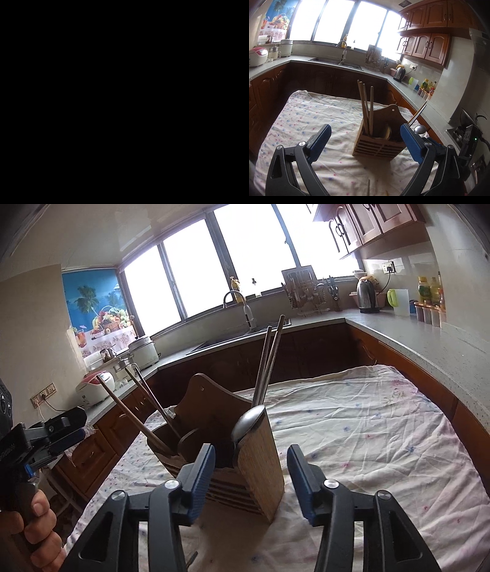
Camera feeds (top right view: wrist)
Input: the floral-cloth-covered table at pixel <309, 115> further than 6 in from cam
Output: Yep.
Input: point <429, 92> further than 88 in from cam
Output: Nope.
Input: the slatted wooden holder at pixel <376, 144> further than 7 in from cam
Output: Yep.
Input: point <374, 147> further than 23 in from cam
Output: Nope.
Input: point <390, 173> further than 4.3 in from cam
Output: Yep.
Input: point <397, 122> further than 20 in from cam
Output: Nope.
